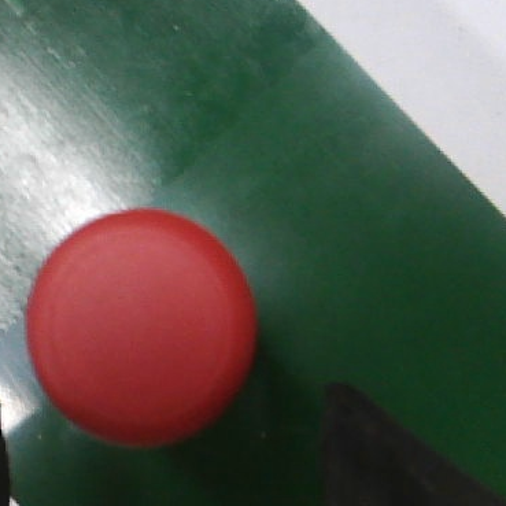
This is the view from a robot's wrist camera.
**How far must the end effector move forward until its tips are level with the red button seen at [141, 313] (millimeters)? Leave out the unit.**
11

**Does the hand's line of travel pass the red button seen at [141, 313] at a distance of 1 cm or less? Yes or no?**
no

